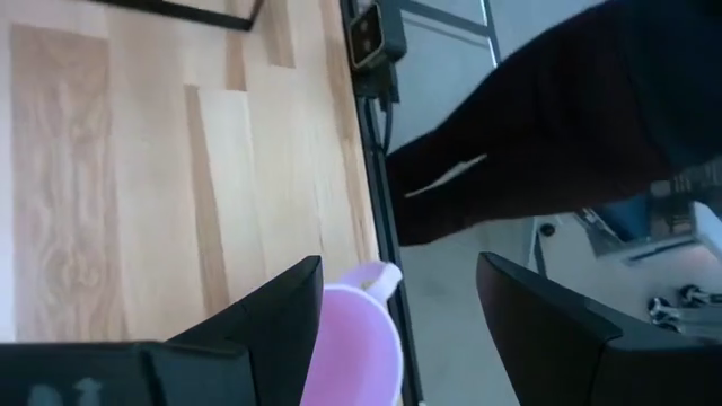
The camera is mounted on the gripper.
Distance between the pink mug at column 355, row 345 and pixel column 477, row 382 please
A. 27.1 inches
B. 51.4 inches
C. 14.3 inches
B. 51.4 inches
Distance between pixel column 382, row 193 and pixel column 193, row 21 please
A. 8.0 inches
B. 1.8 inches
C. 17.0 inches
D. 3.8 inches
A. 8.0 inches
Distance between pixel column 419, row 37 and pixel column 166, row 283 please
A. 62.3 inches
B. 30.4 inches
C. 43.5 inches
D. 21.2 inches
A. 62.3 inches
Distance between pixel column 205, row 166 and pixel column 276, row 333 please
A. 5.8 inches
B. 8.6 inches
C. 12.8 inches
B. 8.6 inches
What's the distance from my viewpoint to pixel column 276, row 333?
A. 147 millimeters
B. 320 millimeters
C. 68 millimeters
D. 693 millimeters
C. 68 millimeters
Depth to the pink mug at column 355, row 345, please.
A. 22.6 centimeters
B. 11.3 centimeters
A. 22.6 centimeters
